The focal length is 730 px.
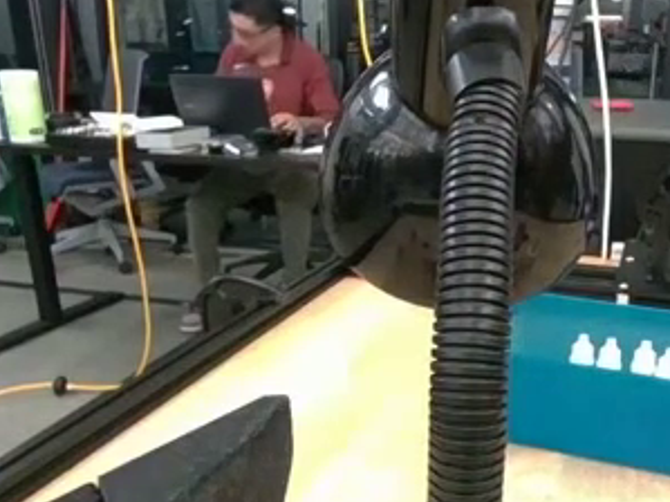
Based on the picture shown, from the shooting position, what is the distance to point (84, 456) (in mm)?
469

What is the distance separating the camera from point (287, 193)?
2.58 m

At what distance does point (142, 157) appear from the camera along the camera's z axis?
7.349 feet

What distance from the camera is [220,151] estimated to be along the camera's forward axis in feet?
7.27

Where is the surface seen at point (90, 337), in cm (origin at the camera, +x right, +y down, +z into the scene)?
(-92.6, 34.2, 299.7)

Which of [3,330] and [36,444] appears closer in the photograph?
[36,444]

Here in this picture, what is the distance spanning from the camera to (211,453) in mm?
84

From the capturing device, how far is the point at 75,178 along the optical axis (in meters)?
3.79

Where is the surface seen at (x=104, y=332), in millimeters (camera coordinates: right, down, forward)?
(-883, 328, 3021)

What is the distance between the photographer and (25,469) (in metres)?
0.43

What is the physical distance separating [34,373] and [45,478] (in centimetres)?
240.2

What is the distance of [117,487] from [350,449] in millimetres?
404

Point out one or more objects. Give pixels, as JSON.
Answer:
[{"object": "black lamp", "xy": [467, 229]}]

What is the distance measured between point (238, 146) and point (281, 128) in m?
0.15

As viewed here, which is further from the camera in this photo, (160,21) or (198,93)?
(160,21)

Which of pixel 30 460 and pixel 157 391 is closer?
pixel 30 460

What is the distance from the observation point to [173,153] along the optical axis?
2.17m

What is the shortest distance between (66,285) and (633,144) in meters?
3.10
